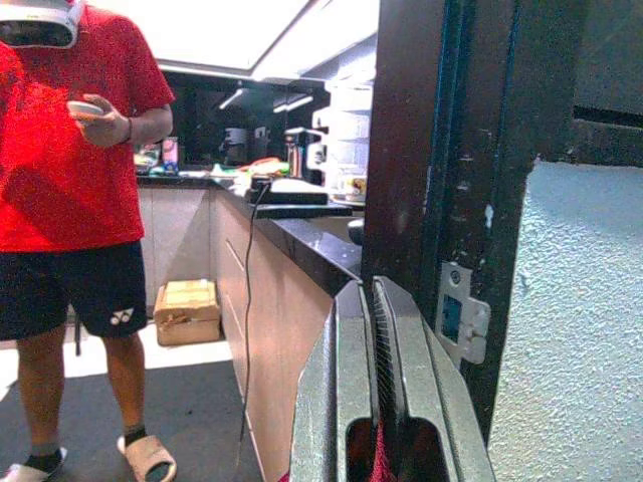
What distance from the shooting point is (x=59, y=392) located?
112.6 centimetres

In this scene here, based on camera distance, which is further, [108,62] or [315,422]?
[108,62]

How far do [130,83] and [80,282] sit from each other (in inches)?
20.31

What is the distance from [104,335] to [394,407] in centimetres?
116.8

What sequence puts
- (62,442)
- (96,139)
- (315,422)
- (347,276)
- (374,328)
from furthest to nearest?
(62,442) > (96,139) > (347,276) > (374,328) > (315,422)

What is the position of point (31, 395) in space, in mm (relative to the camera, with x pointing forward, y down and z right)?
(1074, 427, -768)

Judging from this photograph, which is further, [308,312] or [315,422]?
[308,312]

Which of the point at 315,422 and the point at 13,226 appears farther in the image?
the point at 13,226

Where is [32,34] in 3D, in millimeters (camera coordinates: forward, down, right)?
(882, -430, -625)

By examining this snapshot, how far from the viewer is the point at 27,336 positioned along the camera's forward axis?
1007 mm

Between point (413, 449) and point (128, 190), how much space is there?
110.7 cm

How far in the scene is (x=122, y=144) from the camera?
1001mm

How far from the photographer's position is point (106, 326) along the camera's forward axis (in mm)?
1051

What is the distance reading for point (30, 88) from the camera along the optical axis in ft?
2.98

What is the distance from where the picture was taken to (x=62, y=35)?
0.90 m

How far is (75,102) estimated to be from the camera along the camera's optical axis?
858mm

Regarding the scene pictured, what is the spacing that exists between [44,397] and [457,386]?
1.34 m

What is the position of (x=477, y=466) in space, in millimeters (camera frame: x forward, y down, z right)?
(63, 36, 24)

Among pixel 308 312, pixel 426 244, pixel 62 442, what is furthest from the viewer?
pixel 62 442

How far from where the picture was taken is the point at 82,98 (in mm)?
940

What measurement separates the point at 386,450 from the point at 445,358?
0.02 m

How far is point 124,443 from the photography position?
1.21m
